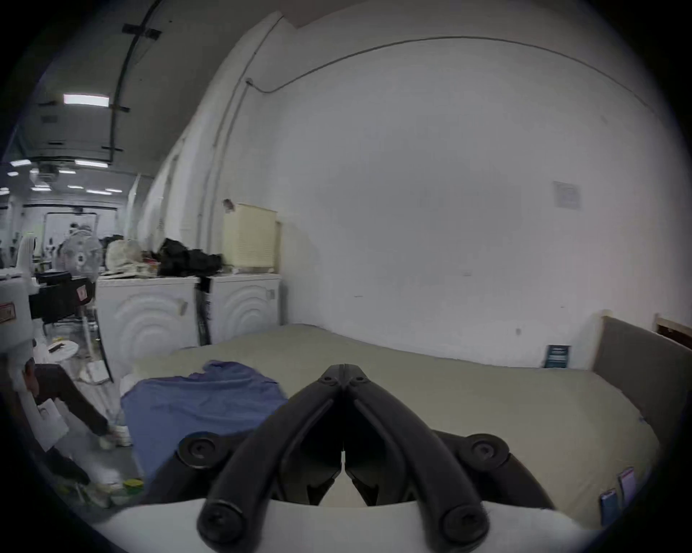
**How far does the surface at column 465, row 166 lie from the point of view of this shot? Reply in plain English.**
Along the camera's viewing axis, the surface at column 465, row 166 is 949 mm out.

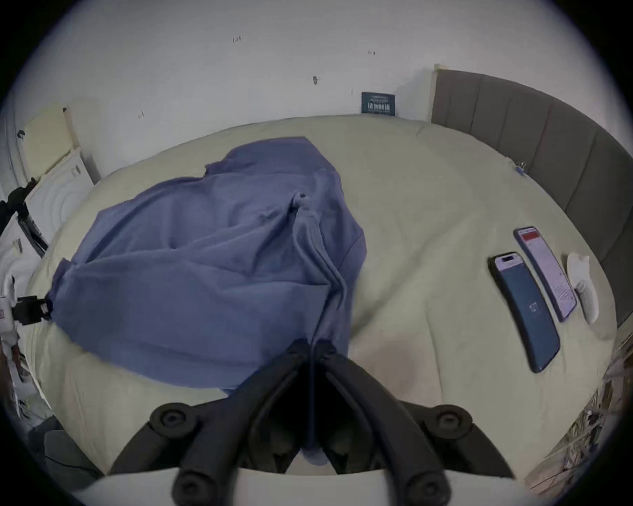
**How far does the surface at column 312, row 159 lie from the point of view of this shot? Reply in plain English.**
Along the camera's viewing axis, the surface at column 312, row 159 is 280 mm out.

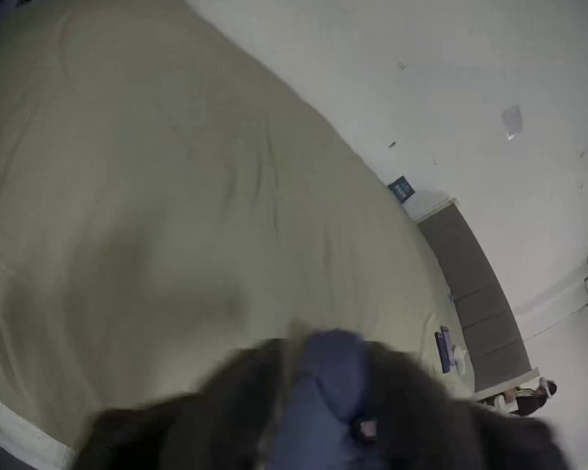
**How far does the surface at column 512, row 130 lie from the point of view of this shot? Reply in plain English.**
Along the camera's viewing axis, the surface at column 512, row 130 is 892 mm out.

